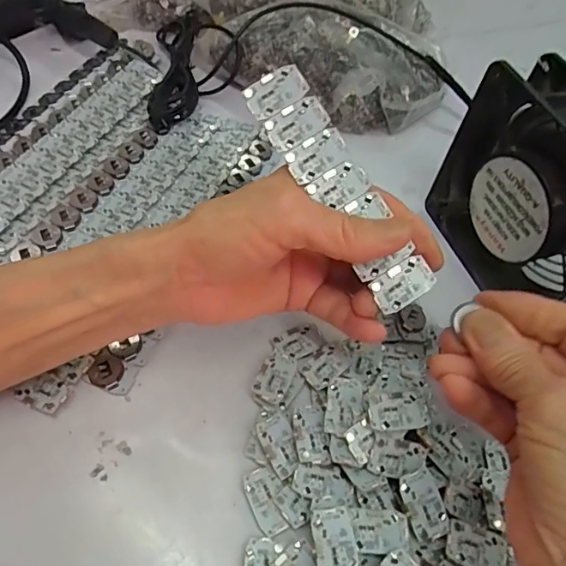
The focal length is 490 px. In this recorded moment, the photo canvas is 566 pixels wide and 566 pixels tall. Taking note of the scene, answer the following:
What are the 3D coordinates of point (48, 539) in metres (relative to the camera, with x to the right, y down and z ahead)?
(-0.106, 0.116, 0.223)

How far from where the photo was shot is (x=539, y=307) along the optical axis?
0.708 feet

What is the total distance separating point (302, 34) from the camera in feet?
1.278

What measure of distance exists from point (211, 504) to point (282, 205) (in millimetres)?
145

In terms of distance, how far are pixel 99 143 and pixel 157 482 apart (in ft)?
0.796

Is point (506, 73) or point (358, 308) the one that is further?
point (506, 73)

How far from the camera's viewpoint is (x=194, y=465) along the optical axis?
245 millimetres

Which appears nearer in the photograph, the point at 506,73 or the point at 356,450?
the point at 356,450

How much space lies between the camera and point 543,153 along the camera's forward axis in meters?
0.258

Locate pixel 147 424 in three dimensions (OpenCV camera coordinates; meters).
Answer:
(-0.070, 0.073, 0.255)

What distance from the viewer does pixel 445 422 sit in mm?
263

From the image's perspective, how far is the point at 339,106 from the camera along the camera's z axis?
1.286ft

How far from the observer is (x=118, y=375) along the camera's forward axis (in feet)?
0.859

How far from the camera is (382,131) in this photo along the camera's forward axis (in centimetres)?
40.4

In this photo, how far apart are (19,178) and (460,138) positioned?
287 mm

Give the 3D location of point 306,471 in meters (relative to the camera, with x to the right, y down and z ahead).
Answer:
(0.011, 0.091, 0.239)

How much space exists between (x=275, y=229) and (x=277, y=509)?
131mm

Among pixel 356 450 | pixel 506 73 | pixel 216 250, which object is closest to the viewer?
pixel 216 250

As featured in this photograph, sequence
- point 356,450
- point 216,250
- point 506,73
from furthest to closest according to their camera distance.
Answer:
1. point 506,73
2. point 356,450
3. point 216,250

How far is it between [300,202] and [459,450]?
0.150 m

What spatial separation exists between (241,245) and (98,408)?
0.121 metres

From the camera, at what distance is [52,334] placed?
0.730 ft
